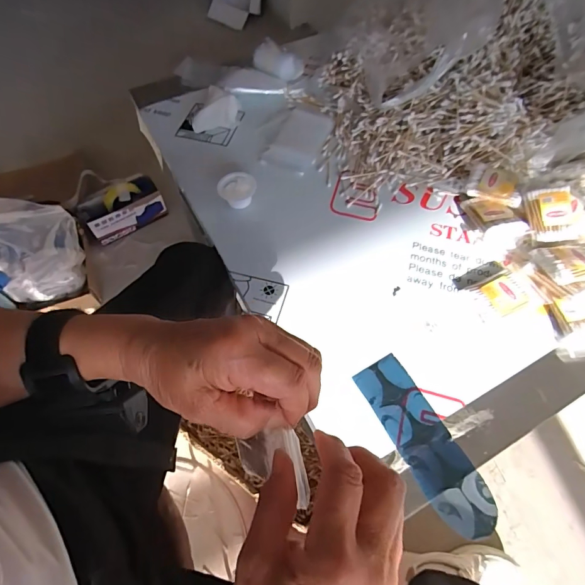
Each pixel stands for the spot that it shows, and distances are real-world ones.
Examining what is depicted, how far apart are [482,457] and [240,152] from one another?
0.536 metres

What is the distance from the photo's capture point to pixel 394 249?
1.733 ft

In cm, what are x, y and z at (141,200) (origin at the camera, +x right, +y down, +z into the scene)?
(-40.5, -24.6, 103.1)

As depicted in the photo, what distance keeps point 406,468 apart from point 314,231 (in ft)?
1.051

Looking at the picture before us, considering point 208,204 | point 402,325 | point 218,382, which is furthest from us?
point 208,204

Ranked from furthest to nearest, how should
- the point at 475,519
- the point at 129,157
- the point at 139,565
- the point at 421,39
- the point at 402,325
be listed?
the point at 129,157 → the point at 421,39 → the point at 402,325 → the point at 475,519 → the point at 139,565

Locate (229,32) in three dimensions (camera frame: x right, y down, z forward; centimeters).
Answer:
(-27.4, -113.9, 168.0)

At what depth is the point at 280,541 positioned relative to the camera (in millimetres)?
199

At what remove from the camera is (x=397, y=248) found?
0.529 metres

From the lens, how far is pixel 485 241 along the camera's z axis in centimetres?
53.1

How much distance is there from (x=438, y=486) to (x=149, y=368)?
12.78 inches

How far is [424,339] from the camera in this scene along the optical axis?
468 mm

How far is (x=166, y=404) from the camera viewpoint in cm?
23.2

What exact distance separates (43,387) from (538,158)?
0.680m

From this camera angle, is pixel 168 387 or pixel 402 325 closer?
pixel 168 387

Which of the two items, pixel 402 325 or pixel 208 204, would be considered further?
pixel 208 204

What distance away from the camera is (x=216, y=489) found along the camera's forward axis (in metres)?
0.791

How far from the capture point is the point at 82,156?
1247 mm

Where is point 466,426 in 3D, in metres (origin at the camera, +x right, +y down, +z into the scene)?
(0.191, 0.147, 0.421)

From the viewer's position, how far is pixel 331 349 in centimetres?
46.2

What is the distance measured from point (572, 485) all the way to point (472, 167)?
2.353 feet

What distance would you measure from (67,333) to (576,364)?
0.530m

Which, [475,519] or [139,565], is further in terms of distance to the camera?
[475,519]
